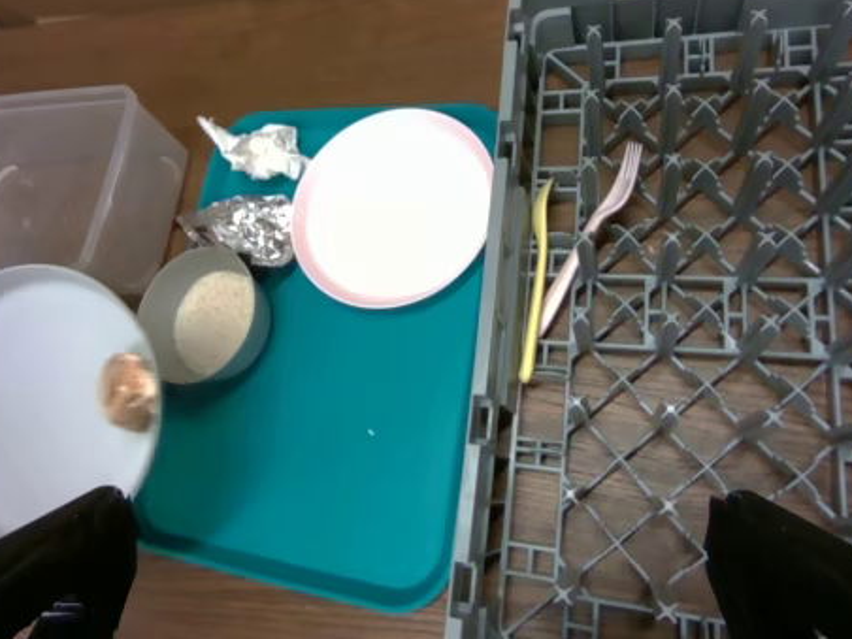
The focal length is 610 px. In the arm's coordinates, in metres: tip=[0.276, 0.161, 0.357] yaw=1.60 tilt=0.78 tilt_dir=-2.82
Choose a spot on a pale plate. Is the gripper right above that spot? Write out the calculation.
Pale plate: pixel (0, 419)
Going straight down, the gripper lands at: (567, 499)
Gap right in the picture: about -0.366 m
Gap up in the picture: about 0.050 m
Picture right, in the arm's axes = (cos(yaw), sin(yaw)) = (cos(1.60), sin(1.60)) = (-0.029, 1.000)
Picture up, in the arm's axes = (-sin(yaw), cos(yaw)) = (-1.000, -0.029)
Move = gap right * picture right + gap up * picture up = -0.366 * (-0.029, 1.000) + 0.050 * (-1.000, -0.029) = (-0.039, -0.367) m
Target = tip + move = (0.276, 0.161) + (-0.039, -0.367) = (0.237, -0.206) m
Length of the move = sqrt((-0.039)^2 + (-0.367)^2) = 0.369 m
Lined up (within 0.02 m)? 0.369 >= 0.02, so no
